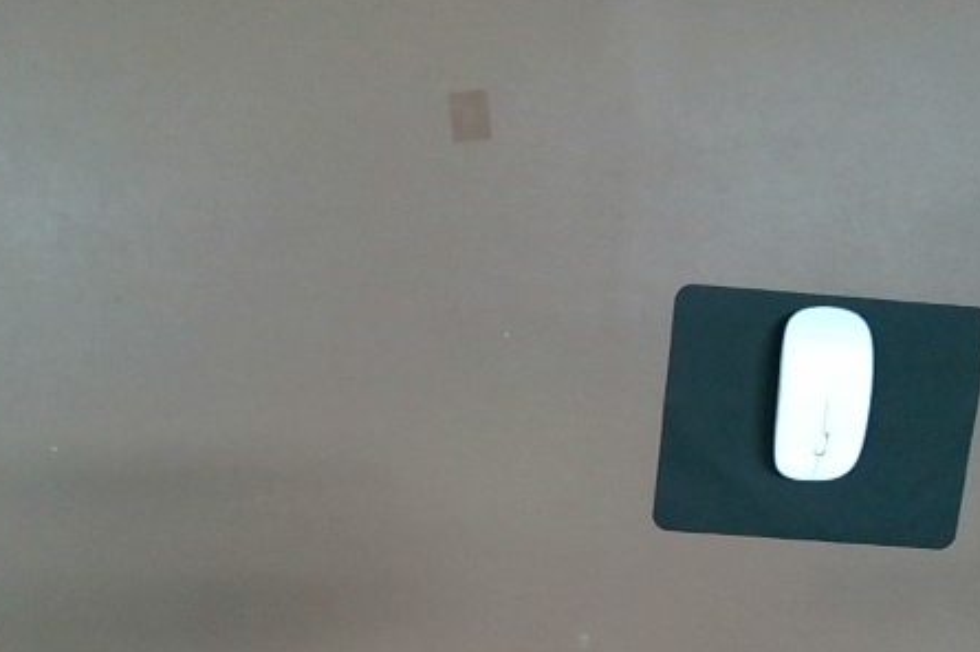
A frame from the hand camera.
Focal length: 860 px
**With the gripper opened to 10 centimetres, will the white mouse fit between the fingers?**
Yes.

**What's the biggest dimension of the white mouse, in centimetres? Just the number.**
11.0

